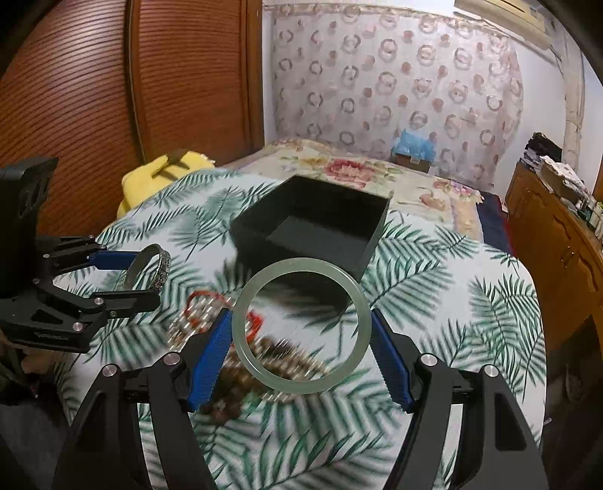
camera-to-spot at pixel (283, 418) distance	13.9 centimeters
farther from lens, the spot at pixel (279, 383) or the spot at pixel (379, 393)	the spot at pixel (379, 393)
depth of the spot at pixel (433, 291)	22.1 centimeters
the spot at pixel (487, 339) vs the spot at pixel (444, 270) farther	the spot at pixel (444, 270)
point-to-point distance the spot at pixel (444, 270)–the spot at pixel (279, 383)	23.5 centimeters
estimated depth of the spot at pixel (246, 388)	14.4 centimeters
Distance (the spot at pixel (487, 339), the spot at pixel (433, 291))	8.5 centimeters
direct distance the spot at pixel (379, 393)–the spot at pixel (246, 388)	10.1 centimeters
